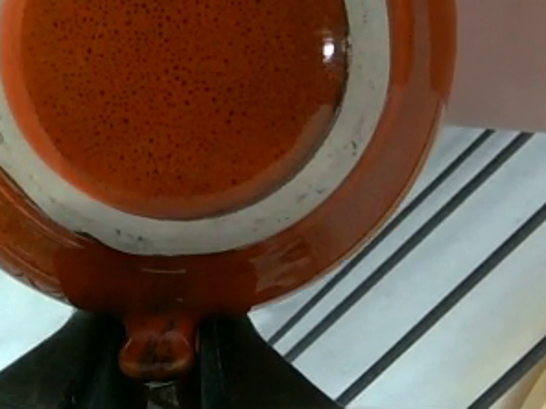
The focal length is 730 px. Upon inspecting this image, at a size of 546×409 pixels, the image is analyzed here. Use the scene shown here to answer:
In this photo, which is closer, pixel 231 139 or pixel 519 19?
pixel 231 139

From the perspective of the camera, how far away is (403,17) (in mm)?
94

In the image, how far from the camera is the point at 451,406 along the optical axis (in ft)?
0.95

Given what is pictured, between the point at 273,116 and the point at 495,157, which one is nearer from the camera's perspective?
the point at 273,116

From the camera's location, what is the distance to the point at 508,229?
274mm

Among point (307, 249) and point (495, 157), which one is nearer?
point (307, 249)

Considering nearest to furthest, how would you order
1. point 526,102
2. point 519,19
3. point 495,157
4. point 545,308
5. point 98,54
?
1. point 98,54
2. point 519,19
3. point 526,102
4. point 495,157
5. point 545,308

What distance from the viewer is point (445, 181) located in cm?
26.1

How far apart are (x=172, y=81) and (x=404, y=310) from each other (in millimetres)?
201

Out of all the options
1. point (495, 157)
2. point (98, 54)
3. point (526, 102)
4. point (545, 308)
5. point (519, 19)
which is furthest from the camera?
point (545, 308)

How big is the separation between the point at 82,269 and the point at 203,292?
0.02 metres

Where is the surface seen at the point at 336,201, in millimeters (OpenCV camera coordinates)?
(8, 0, 97)

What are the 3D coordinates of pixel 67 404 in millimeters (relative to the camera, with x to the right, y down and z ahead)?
(-23, 22, 78)

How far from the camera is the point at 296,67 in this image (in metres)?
0.09

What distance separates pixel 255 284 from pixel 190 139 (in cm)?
2.4

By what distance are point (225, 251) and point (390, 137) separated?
0.086 ft

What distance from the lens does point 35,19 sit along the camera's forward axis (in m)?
0.08

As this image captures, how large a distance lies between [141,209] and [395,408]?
215mm

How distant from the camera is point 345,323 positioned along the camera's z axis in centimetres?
26.6

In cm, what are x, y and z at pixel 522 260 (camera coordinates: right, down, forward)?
(9.2, 2.1, 28.0)

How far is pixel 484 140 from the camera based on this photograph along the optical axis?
26.1cm

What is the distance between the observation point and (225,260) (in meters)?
0.10
